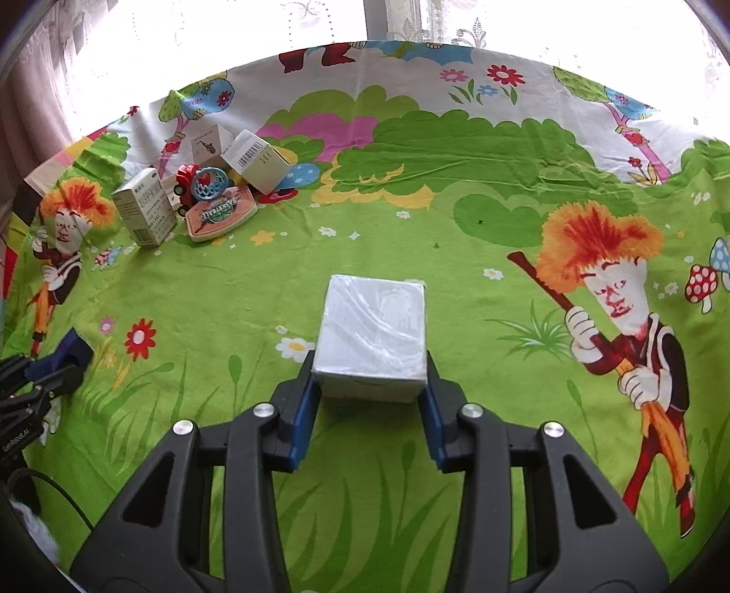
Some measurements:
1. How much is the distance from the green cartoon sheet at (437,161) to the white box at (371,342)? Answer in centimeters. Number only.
19.5
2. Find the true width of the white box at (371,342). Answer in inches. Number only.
1.4
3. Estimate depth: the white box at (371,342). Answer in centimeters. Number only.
9.4
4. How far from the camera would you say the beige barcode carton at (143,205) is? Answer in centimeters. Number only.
18.3
